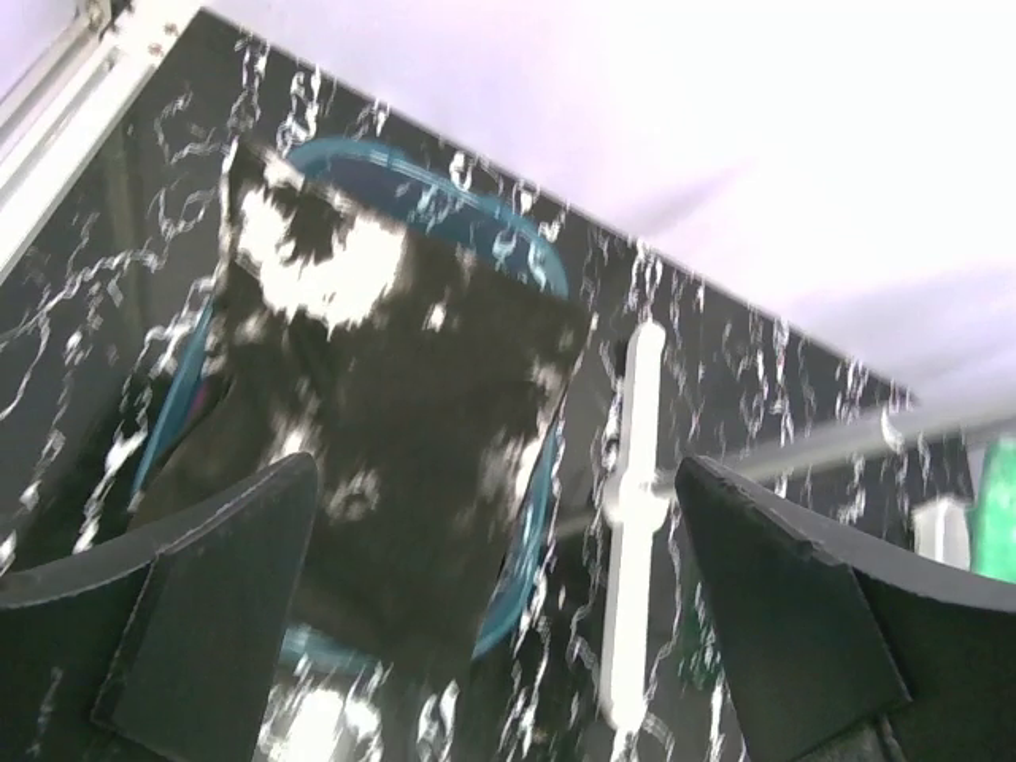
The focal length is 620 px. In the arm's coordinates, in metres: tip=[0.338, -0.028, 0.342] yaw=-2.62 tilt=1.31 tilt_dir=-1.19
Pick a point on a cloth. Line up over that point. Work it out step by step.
Cloth: pixel (372, 350)
Spot straight below the gripper: (281, 588)
Offset right in the picture ≈ 0.021 m
Offset up in the picture ≈ 0.143 m
Picture right, in the arm's axes = (cos(yaw), sin(yaw)) = (cos(-2.62), sin(-2.62)) = (-0.867, -0.498)
Picture up, in the arm's axes = (-sin(yaw), cos(yaw)) = (0.498, -0.867)
Move = offset right × picture right + offset up × picture up = 0.021 × (-0.867, -0.498) + 0.143 × (0.498, -0.867) = (0.053, -0.134) m
Target = tip + move = (0.338, -0.028) + (0.053, -0.134) = (0.391, -0.162) m
Distance to move = √(0.053² + (-0.134)²) = 0.144 m
Lined up before the move (within 0.02 m)? 0.144 ≥ 0.02, so no
